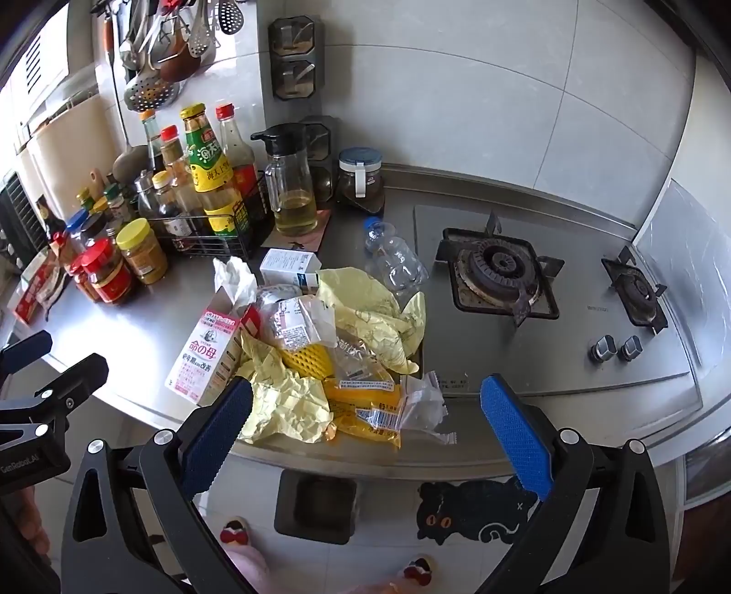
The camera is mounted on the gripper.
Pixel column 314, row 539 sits fifty centimetres from the camera.
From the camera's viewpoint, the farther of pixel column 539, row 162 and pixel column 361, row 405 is pixel column 539, row 162.
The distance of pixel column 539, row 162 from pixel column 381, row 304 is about fifty-four centimetres.
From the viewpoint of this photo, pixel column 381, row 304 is thirty-seven centimetres away.
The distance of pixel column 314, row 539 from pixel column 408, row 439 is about fifty-two centimetres.
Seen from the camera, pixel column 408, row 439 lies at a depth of twenty-eight centimetres.
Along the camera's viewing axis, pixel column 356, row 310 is thirty-one centimetres out.
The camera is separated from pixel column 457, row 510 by eighty-one centimetres.
